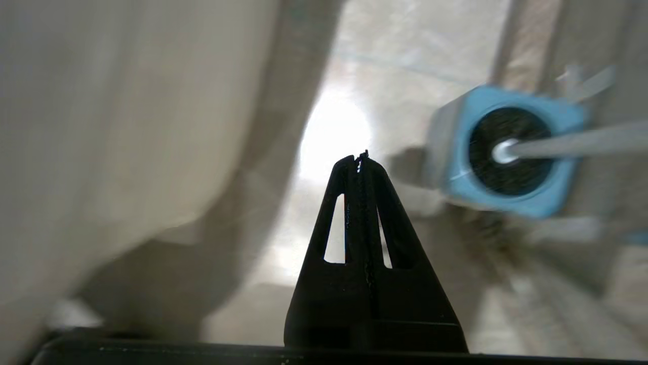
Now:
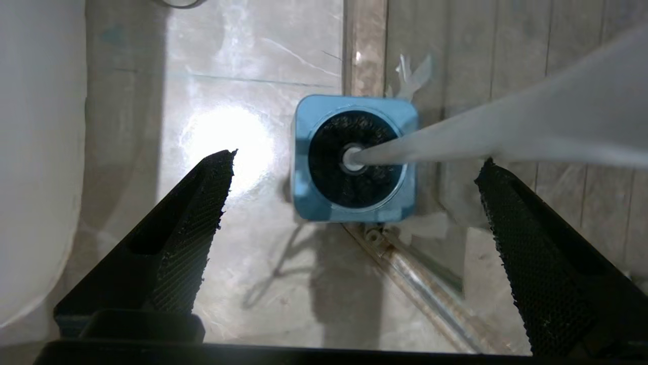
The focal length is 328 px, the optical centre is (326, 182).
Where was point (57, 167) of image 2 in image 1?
[236, 112]
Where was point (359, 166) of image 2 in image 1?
[510, 159]
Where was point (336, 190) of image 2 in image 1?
[484, 175]
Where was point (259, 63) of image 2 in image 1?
[414, 52]
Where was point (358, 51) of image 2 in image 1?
[517, 55]
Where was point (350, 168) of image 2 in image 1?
[498, 159]
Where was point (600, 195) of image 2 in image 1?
out of view
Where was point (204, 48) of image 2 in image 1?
[369, 33]
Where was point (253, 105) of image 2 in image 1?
[400, 90]
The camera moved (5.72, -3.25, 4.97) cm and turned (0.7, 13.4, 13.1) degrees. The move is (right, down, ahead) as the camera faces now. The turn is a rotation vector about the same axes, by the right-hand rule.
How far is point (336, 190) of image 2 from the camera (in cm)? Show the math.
Match in image 1: (484, 175)
Lens distortion: small
Without the rotation = (484, 175) rotated by (-0.7, -13.4, -13.1) degrees = (393, 155)
Parallax in x = 393 - 336 = 57 px
Pixels from centre = 393 - 326 = 67 px
Depth = (focal length × move right - pixels from centre × move ahead) / parallax = (328 × 5.72 - 67 × 4.97) / 57 = (1876.16 - 332.99) / 57 = 1543.17 / 57 = 27.1 cm
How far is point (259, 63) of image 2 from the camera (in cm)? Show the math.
Match in image 1: (414, 52)
Lens distortion: small
Without the rotation = (414, 52) rotated by (-0.7, -13.4, -13.1) degrees = (306, 52)
Parallax in x = 306 - 259 = 47 px
Pixels from centre = 306 - 326 = -20 px
Depth = (focal length × move right - pixels from centre × move ahead) / parallax = (328 × 5.72 - (-20) × 4.97) / 47 = (1876.16 - (-99.4)) / 47 = 1975.56 / 47 = 42.0 cm
